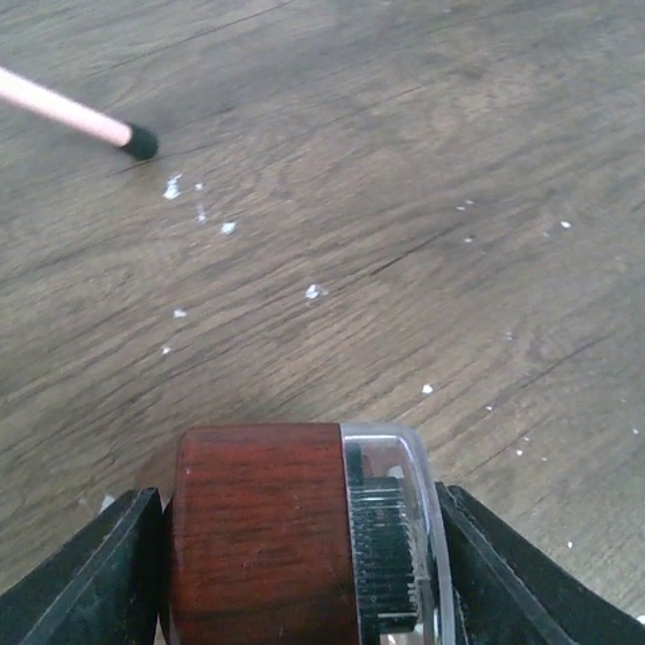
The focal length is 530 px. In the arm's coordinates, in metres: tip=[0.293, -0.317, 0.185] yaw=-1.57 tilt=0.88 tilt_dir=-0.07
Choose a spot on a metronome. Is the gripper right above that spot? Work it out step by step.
Metronome: at (262, 539)
Spot straight below the gripper: (296, 518)
Error right in the image ≈ -0.007 m
Error up in the image ≈ -0.005 m
Image right, in the arm's axes = (cos(yaw), sin(yaw)) = (cos(-1.57), sin(-1.57)) = (0.001, -1.000)
Image up, in the arm's axes = (-sin(yaw), cos(yaw)) = (1.000, 0.001)
Move = error right * image right + error up * image up = -0.007 * (0.001, -1.000) + (-0.005) * (1.000, 0.001) = (-0.005, 0.007) m
Target = tip + move = (0.293, -0.317) + (-0.005, 0.007) = (0.288, -0.310) m
Distance to move = sqrt((-0.005)^2 + 0.007^2) = 0.009 m
Lined up (within 0.02 m)? 0.009 < 0.02, so yes
